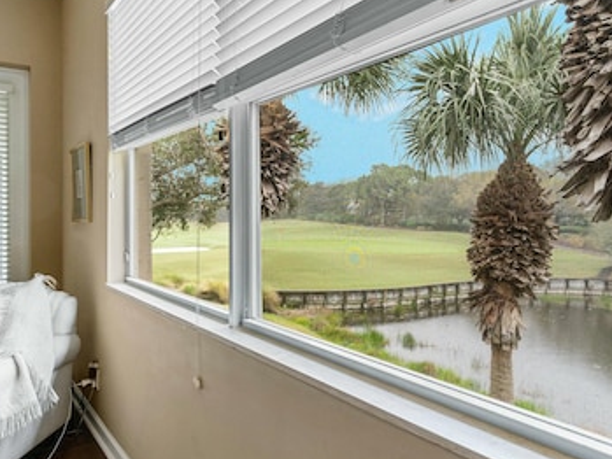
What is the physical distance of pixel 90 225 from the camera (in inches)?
110

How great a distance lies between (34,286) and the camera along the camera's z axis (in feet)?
8.13

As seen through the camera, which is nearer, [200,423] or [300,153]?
[300,153]

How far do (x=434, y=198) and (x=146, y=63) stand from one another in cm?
154

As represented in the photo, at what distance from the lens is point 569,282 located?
2.41ft

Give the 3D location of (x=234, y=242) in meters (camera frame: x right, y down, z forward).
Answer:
(-0.22, 0.04, 1.51)

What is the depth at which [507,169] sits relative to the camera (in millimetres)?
800

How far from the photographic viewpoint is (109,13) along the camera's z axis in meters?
2.44

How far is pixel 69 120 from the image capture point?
3233mm

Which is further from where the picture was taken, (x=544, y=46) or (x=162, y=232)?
(x=162, y=232)

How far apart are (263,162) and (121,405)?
1549mm

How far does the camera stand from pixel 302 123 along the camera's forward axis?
1.33 m

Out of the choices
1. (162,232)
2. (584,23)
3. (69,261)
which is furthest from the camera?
(69,261)

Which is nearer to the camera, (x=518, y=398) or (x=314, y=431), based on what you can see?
(x=518, y=398)

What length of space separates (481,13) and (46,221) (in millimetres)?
3381

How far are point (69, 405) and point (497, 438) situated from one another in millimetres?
2512

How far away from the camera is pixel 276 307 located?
4.70ft

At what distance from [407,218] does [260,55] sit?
62 cm

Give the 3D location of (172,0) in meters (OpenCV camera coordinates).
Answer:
(-0.50, -0.85, 1.79)

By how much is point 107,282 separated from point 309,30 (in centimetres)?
188

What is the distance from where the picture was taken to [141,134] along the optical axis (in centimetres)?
208

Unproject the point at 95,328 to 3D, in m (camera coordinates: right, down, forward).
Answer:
(-1.16, 0.54, 2.75)

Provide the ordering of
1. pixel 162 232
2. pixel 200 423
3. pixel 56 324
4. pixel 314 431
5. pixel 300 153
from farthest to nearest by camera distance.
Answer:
pixel 56 324 > pixel 162 232 > pixel 200 423 > pixel 300 153 > pixel 314 431
